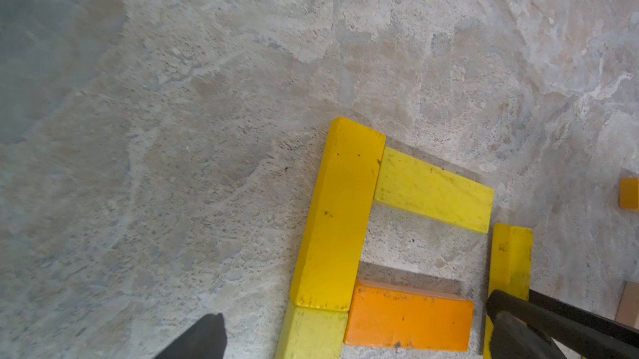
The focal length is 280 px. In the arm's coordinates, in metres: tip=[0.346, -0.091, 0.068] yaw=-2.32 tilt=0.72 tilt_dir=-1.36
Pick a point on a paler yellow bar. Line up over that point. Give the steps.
Paler yellow bar: at (434, 189)
Where the gripper would land: (318, 286)
Gap right in the picture ≈ 0.070 m
Gap up in the picture ≈ 0.042 m
Picture right, in the arm's axes = (cos(yaw), sin(yaw)) = (cos(-2.32), sin(-2.32)) = (-0.681, -0.732)
Picture up, in the arm's axes = (-sin(yaw), cos(yaw)) = (0.732, -0.681)
Move = gap right · picture right + gap up · picture up = 0.070 · (-0.681, -0.732) + 0.042 · (0.732, -0.681) = (-0.017, -0.080) m
Target = tip + move = (0.346, -0.091) + (-0.017, -0.080) = (0.329, -0.171) m
Distance to move = √((-0.017)² + (-0.080)²) = 0.082 m
Already lined up (within 0.02 m)? 0.082 ≥ 0.02, so no
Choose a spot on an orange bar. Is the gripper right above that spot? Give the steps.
Orange bar: at (408, 319)
Where the gripper would land: (318, 286)
Gap right in the picture ≈ 0.052 m
Gap up in the picture ≈ -0.024 m
Picture right, in the arm's axes = (cos(yaw), sin(yaw)) = (cos(-2.32), sin(-2.32)) = (-0.681, -0.732)
Picture up, in the arm's axes = (-sin(yaw), cos(yaw)) = (0.732, -0.681)
Move = gap right · picture right + gap up · picture up = 0.052 · (-0.681, -0.732) + (-0.024) · (0.732, -0.681) = (-0.053, -0.022) m
Target = tip + move = (0.346, -0.091) + (-0.053, -0.022) = (0.293, -0.113) m
Distance to move = √((-0.053)² + (-0.022)²) = 0.057 m
Lined up (within 0.02 m)? 0.057 ≥ 0.02, so no
